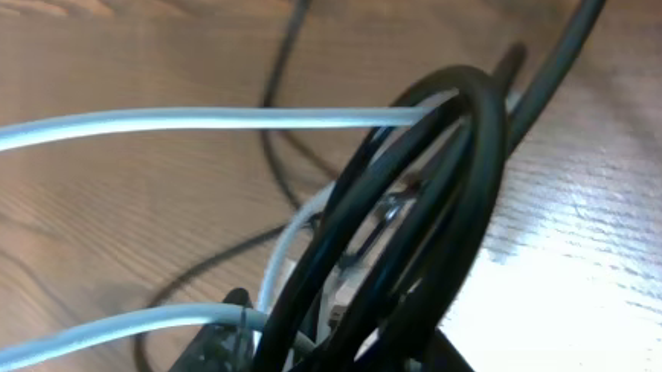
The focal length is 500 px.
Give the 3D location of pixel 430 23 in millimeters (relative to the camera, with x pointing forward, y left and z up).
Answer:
(196, -40, 65)

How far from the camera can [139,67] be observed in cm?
30.7

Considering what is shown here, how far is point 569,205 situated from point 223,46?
184mm

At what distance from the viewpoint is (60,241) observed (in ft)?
1.346

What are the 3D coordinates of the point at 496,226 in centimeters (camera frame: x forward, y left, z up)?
(19.7, -6.4, -1.6)

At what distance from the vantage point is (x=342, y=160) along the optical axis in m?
0.232

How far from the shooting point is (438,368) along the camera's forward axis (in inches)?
2.77

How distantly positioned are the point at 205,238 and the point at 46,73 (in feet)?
0.678

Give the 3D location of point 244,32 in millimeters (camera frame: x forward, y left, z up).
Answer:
(251, 45, 80)

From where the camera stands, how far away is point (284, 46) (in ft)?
0.784

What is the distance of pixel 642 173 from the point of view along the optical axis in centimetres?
16.6

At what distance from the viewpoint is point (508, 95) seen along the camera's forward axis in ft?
0.607

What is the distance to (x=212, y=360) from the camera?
0.243 ft

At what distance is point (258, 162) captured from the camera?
262 mm

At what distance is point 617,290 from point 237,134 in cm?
18.7

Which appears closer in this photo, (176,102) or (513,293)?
(513,293)

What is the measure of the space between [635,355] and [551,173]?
0.069 metres

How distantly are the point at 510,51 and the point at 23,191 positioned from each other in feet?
1.417

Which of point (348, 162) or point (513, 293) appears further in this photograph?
point (348, 162)

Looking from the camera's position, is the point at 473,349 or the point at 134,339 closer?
the point at 473,349

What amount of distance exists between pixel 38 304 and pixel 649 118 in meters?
0.499

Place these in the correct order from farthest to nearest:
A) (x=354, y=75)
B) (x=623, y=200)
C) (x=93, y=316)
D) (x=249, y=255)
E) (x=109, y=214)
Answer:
(x=93, y=316)
(x=109, y=214)
(x=249, y=255)
(x=354, y=75)
(x=623, y=200)

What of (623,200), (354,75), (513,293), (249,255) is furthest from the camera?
(249,255)
